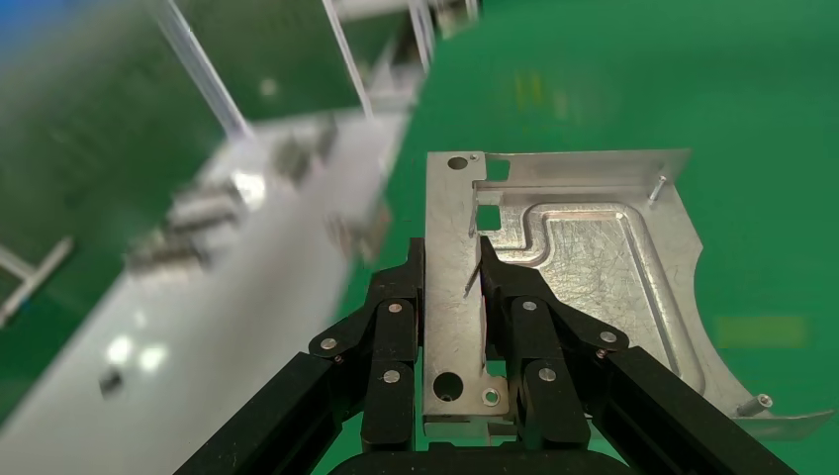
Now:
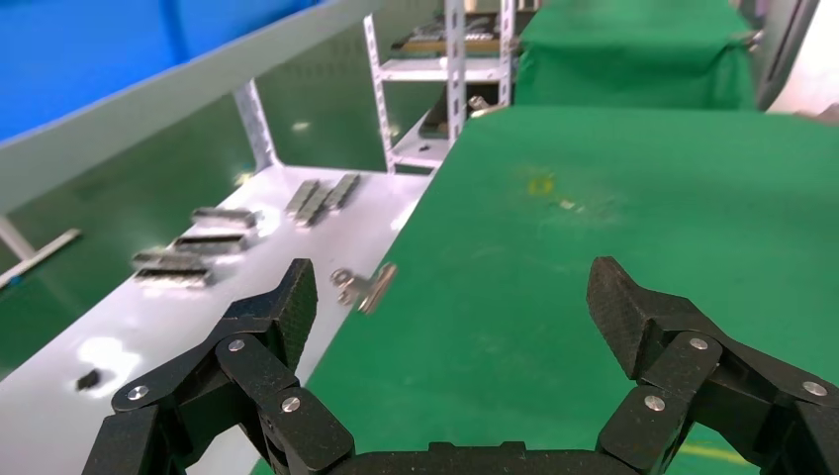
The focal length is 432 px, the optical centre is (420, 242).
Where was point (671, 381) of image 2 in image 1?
on the gripper
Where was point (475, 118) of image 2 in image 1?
[445, 36]
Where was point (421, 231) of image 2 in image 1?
[412, 166]
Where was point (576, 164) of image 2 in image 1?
[563, 61]
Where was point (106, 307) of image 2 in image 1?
[109, 309]
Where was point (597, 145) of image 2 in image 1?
[582, 36]
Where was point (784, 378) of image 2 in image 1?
on the gripper
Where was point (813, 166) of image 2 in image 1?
out of view
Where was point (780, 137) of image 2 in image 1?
out of view
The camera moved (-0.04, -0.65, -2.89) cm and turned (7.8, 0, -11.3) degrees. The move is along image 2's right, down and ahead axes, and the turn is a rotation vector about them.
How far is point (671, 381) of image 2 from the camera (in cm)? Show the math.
Same point in image 1: it moves with the camera, so can't triangulate
Depth by eye: about 9.1 cm
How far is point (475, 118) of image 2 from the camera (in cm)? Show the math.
Same point in image 1: (445, 36)
Lens distortion: small
Corrected for the turn = (445, 36) rotated by (-7.8, 0, 11.3) degrees = (476, 112)
Shift in y = 112 - 118 = -6 px, too small to triangulate
Depth by eye: about 76.1 cm
